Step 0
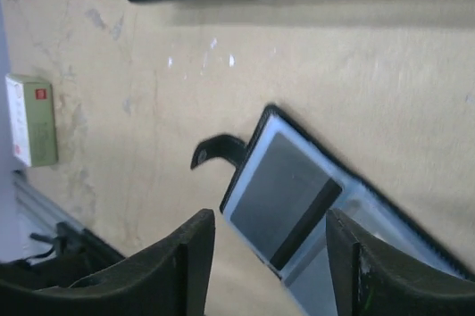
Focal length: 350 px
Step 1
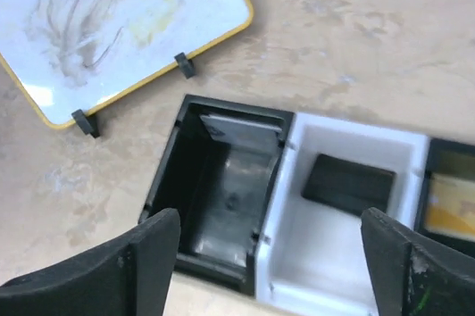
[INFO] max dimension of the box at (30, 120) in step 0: 4.6 inches.
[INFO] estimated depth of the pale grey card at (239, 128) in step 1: 14.8 inches.
